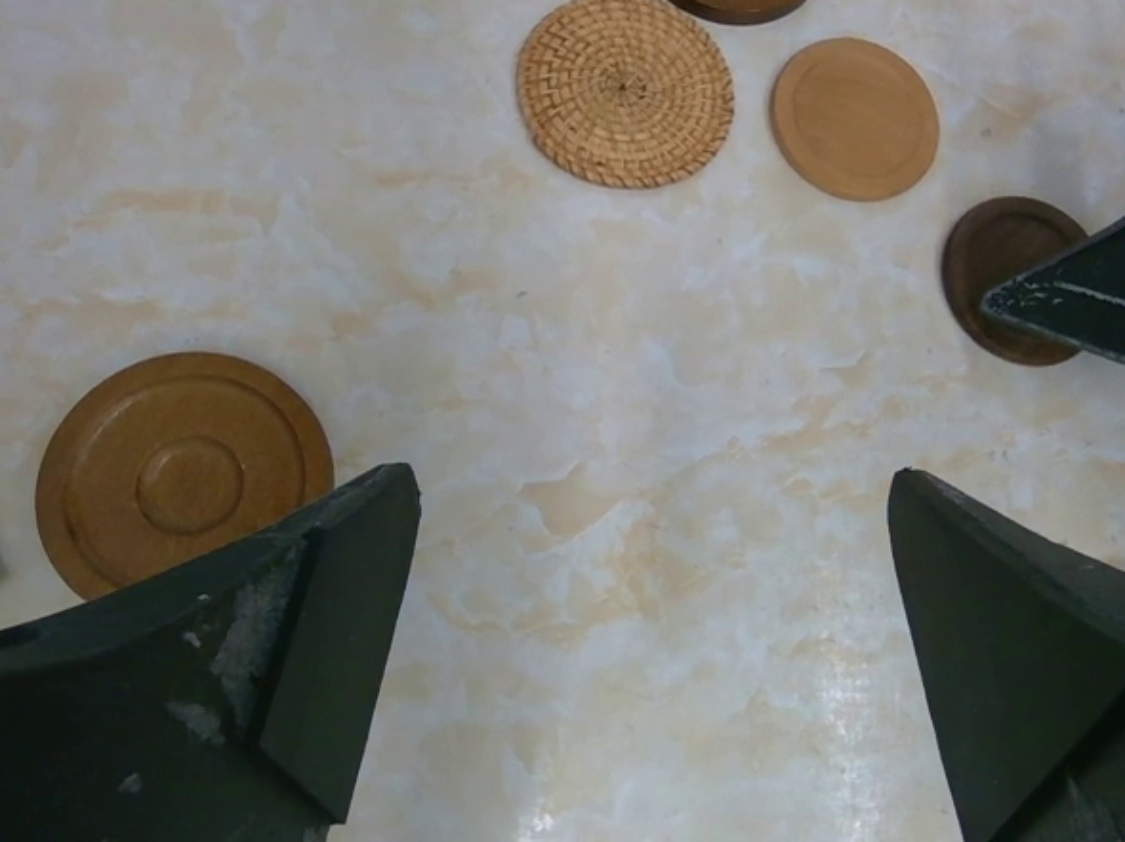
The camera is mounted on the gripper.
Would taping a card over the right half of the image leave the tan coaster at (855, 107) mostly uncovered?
no

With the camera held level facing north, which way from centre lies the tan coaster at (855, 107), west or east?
east

